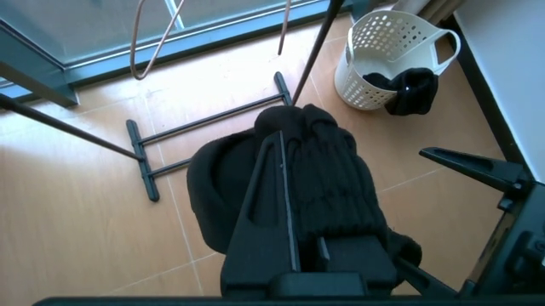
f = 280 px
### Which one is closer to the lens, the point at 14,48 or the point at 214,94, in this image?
the point at 14,48

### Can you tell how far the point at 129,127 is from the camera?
1.28 m

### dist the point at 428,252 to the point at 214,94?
1.27 m

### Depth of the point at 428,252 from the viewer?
1.28 m

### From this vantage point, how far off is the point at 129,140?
1.29 m

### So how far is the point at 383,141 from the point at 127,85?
1.29 m

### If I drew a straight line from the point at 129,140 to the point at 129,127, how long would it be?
0.06 m

